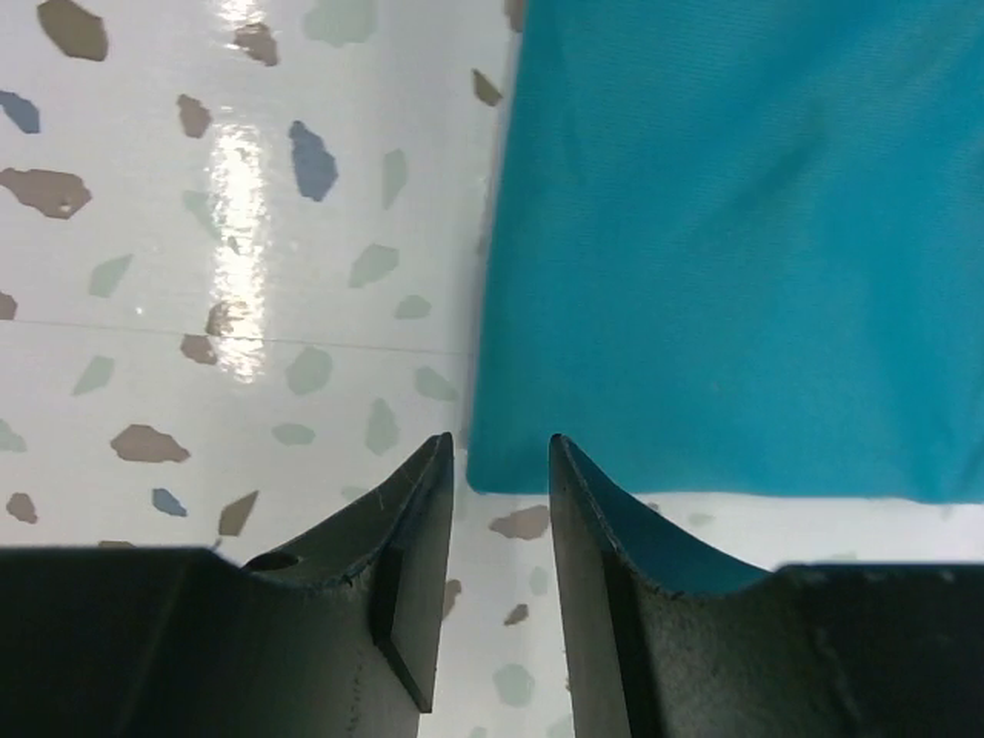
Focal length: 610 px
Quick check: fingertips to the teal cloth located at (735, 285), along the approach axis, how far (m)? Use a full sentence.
Along where the gripper points, the separation between its tips and the teal cloth located at (735, 285) is 0.052 m.
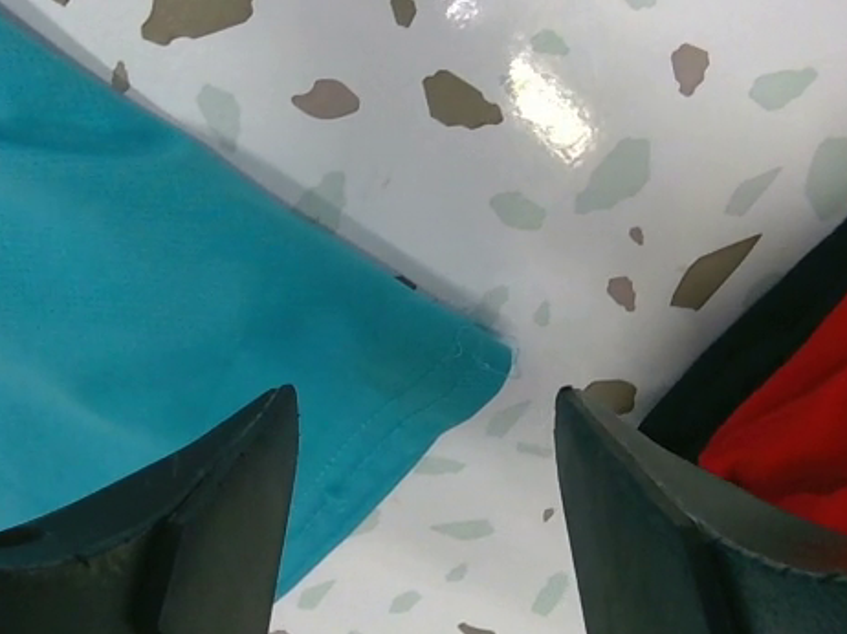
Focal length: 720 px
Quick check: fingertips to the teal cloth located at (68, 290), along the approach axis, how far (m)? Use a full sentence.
Along where the gripper points, the separation between its tips and the teal cloth located at (68, 290) is 0.033 m.
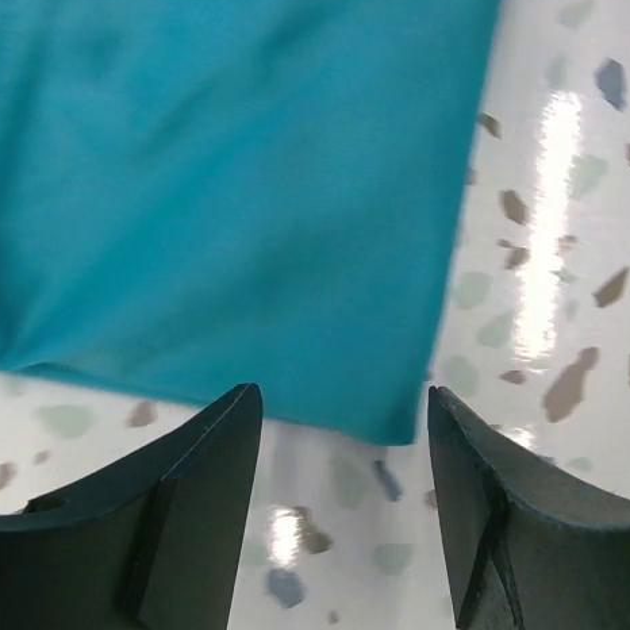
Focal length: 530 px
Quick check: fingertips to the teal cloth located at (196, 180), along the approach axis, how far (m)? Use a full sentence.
Along where the gripper points, the separation between its tips and the teal cloth located at (196, 180) is 0.076 m.
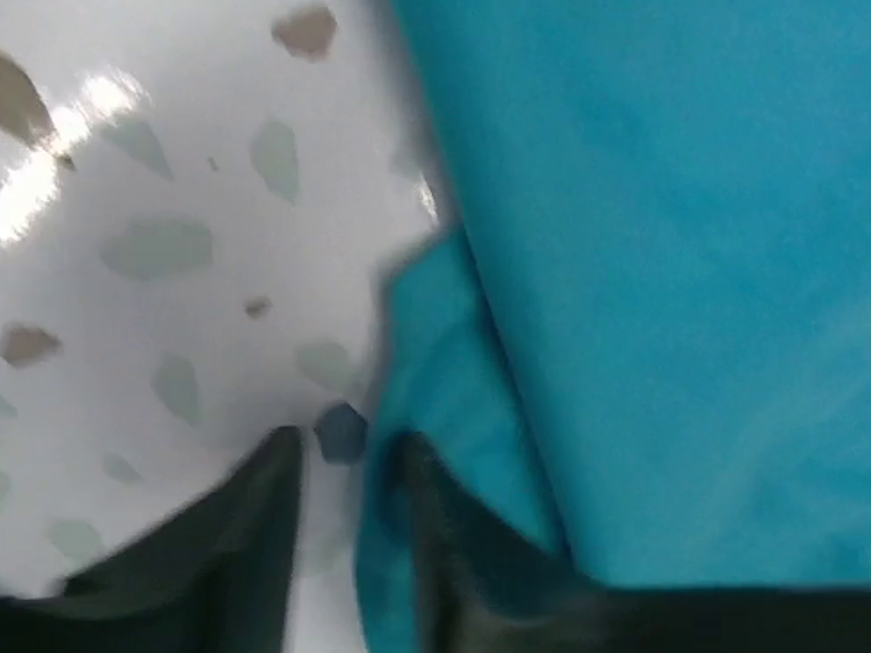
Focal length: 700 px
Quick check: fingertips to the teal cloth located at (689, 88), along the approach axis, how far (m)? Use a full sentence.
Along where the gripper points, the separation between its tips and the teal cloth located at (689, 88) is 0.045 m.
